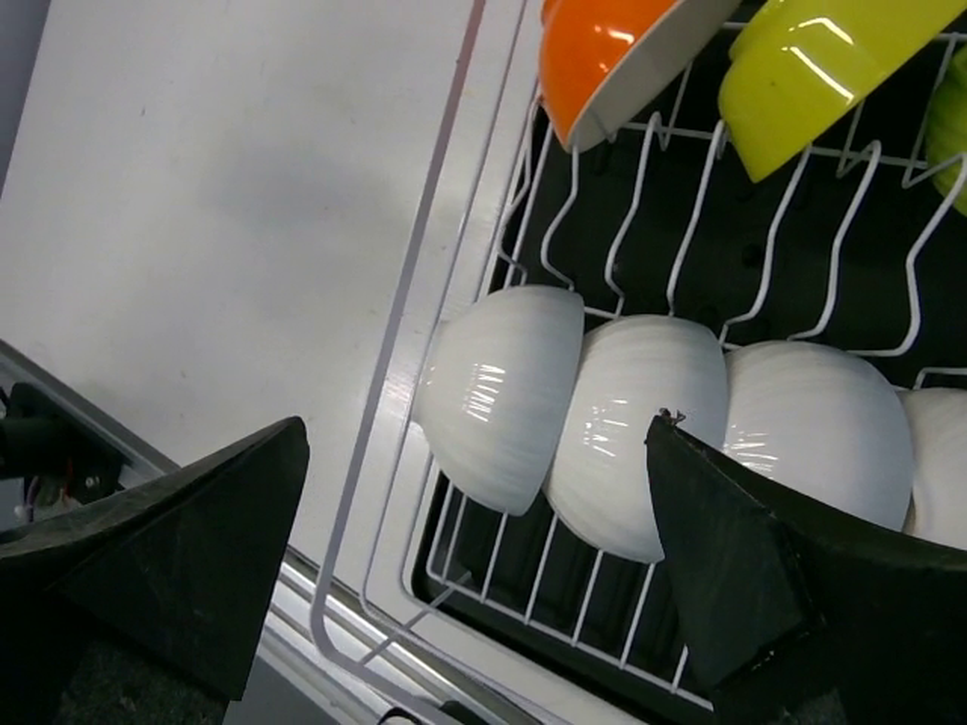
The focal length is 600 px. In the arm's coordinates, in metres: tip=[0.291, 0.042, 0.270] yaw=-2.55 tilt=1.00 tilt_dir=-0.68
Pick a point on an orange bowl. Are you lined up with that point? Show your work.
Orange bowl: at (605, 61)
Where the gripper would land if it went straight down: (594, 418)
Offset right in the picture ≈ 0.008 m
Offset up in the picture ≈ 0.146 m
Picture right, in the arm's axes = (cos(yaw), sin(yaw)) = (cos(-2.55), sin(-2.55)) = (-0.830, -0.558)
Picture up, in the arm's axes = (-sin(yaw), cos(yaw)) = (0.558, -0.830)
Move = offset right × picture right + offset up × picture up = 0.008 × (-0.830, -0.558) + 0.146 × (0.558, -0.830) = (0.075, -0.126) m
Target = tip + move = (0.291, 0.042) + (0.075, -0.126) = (0.366, -0.084) m
Length of the move = √(0.075² + (-0.126)²) = 0.147 m
Lined up (within 0.02 m)? 0.147 ≥ 0.02, so no
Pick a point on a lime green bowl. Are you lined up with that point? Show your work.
Lime green bowl: at (824, 61)
Where the gripper would land if it went straight down: (594, 418)
Offset right in the picture ≈ 0.088 m
Offset up in the picture ≈ 0.133 m
Picture right, in the arm's axes = (cos(yaw), sin(yaw)) = (cos(-2.55), sin(-2.55)) = (-0.830, -0.558)
Picture up, in the arm's axes = (-sin(yaw), cos(yaw)) = (0.558, -0.830)
Move = offset right × picture right + offset up × picture up = 0.088 × (-0.830, -0.558) + 0.133 × (0.558, -0.830) = (0.001, -0.159) m
Target = tip + move = (0.291, 0.042) + (0.001, -0.159) = (0.292, -0.117) m
Length of the move = √(0.001² + (-0.159)²) = 0.159 m
Lined up (within 0.02 m)? 0.159 ≥ 0.02, so no
